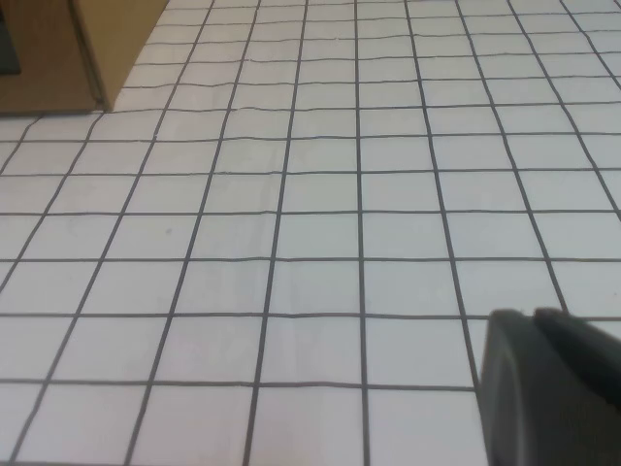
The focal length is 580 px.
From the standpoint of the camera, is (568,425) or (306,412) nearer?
(568,425)

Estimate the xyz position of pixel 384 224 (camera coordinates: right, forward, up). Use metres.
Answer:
(0.047, 0.334, 0.008)

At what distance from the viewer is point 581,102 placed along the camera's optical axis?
416mm

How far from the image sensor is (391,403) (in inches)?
9.81

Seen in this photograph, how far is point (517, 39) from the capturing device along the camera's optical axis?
1.625ft

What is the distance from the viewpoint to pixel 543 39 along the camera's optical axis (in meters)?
0.49

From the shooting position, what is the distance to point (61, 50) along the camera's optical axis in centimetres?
41.0

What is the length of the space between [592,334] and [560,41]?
1.498 ft

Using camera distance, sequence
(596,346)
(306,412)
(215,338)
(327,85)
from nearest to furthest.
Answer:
(596,346) → (306,412) → (215,338) → (327,85)

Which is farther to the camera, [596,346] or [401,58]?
[401,58]

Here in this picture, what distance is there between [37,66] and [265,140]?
0.561 feet

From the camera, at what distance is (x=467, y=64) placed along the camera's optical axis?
18.43 inches

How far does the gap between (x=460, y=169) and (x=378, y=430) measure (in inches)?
7.44

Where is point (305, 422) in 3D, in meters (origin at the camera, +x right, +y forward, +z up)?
(0.001, 0.245, -0.077)

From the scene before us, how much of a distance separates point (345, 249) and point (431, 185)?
0.248 feet

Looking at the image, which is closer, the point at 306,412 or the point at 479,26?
the point at 306,412

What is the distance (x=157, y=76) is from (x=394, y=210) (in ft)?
0.83

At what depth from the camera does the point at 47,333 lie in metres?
0.29

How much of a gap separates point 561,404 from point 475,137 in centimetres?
33.6

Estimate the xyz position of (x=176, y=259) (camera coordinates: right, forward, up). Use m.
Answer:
(-0.070, 0.322, -0.011)

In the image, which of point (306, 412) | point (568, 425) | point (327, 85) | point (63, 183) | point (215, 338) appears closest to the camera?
point (568, 425)

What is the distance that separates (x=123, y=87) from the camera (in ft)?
1.56

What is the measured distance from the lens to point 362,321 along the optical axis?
28.2 centimetres
